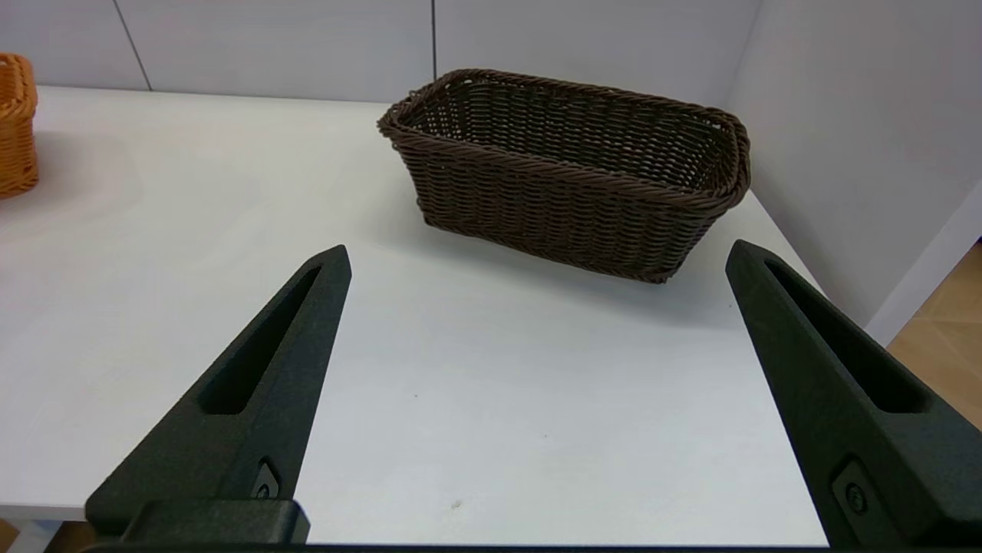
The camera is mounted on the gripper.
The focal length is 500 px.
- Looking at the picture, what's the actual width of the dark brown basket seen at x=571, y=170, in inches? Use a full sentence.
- The true width of the dark brown basket seen at x=571, y=170 is 10.4 inches.
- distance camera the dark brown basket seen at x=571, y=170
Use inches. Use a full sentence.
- Relative to the camera, the dark brown basket seen at x=571, y=170 sits at a depth of 13.7 inches.
